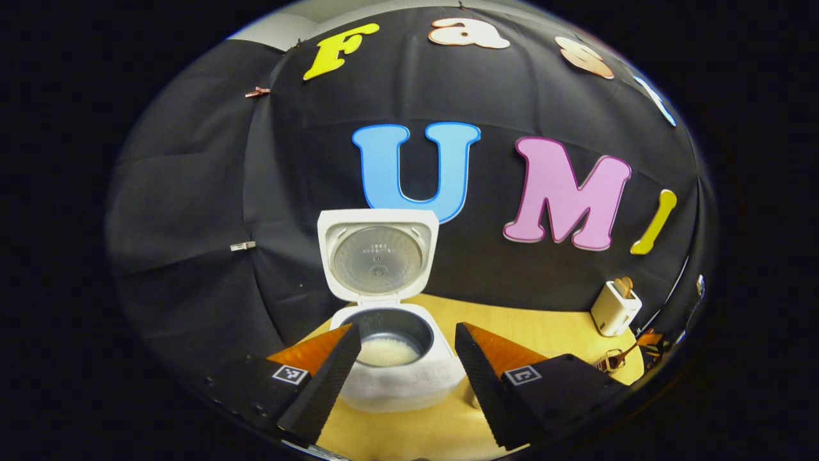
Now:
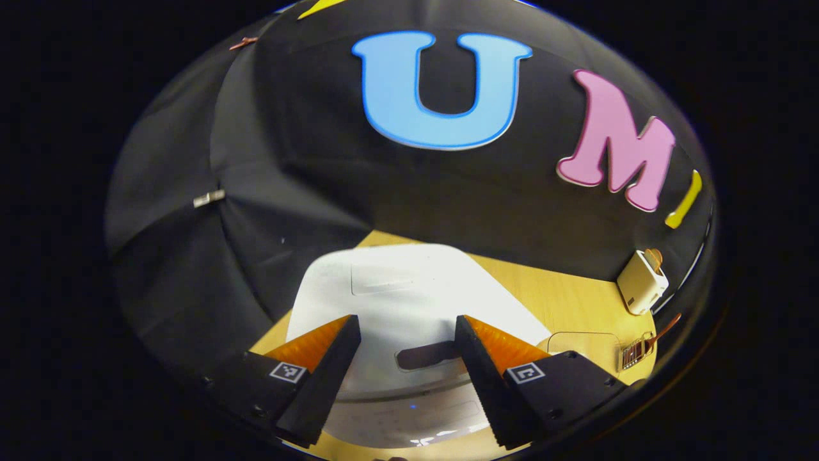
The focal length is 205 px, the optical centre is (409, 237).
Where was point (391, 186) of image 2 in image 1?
hidden
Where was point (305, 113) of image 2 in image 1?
[321, 190]
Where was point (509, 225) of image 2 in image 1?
[476, 275]
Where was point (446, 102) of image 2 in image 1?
[418, 190]
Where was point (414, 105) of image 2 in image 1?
[398, 195]
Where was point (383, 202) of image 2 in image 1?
hidden
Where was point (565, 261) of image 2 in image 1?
[532, 300]
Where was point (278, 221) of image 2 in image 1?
[297, 269]
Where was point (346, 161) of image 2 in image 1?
hidden
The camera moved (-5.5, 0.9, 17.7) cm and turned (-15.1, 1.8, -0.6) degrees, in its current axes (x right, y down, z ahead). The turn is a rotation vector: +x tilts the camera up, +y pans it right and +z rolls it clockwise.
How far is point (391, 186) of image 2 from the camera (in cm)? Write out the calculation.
Same point in image 1: hidden, so can't triangulate
Depth ~ 48.5 cm
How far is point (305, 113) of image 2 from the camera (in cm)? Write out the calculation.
Same point in image 1: (321, 190)
Lens distortion: too large to triangulate
Depth ~ 36.8 cm
